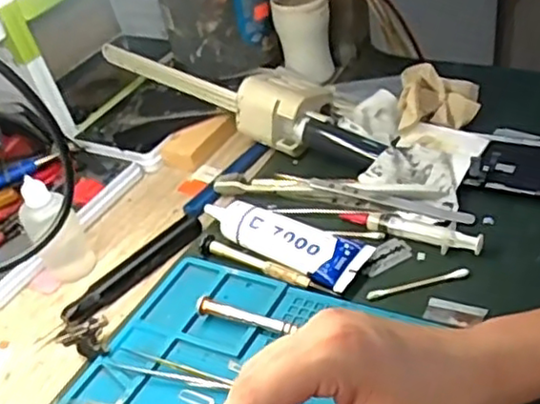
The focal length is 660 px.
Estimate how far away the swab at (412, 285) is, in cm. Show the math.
Endpoints: (366, 297), (469, 271)
Real span ≈ 7.3 cm
Span in pixels = √((469 - 366)² + (297 - 271)²) = 106 px
Distance = focal length × real span / span in pixels = 660 × 7.3 / 106 = 45.5 cm
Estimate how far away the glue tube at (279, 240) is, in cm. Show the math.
Endpoints: (204, 209), (365, 264)
Real span ≈ 12.6 cm
Span in pixels = √((365 - 204)² + (264 - 209)²) = 170 px
Distance = focal length × real span / span in pixels = 660 × 12.6 / 170 = 48.9 cm
